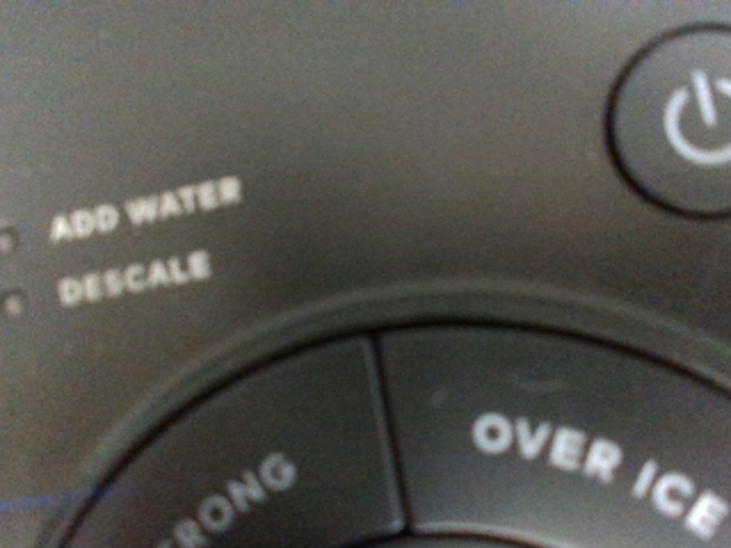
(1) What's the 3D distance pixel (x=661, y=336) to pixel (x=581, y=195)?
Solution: ~1.0 centimeters.
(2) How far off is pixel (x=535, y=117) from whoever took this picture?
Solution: ~4.7 centimeters.
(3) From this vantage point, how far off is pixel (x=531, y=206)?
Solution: ~4.6 centimeters.
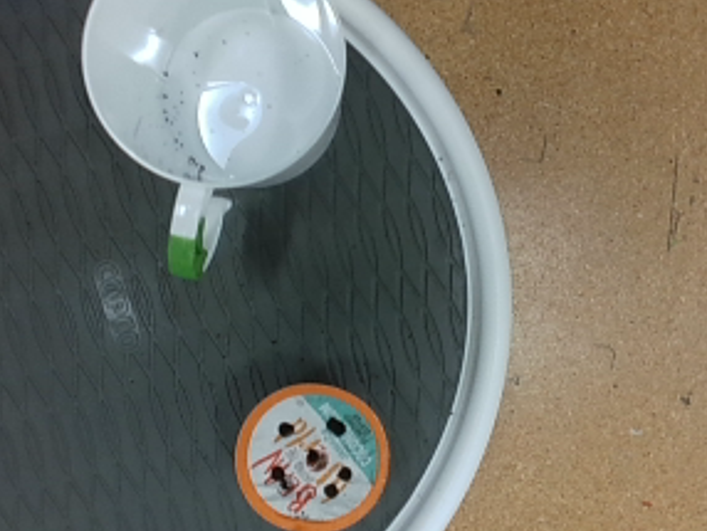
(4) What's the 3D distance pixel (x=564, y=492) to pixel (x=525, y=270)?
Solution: ~14.3 centimeters.
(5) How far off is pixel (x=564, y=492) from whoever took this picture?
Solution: ~47.7 centimeters.
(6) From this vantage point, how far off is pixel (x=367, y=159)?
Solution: ~29.5 centimeters.
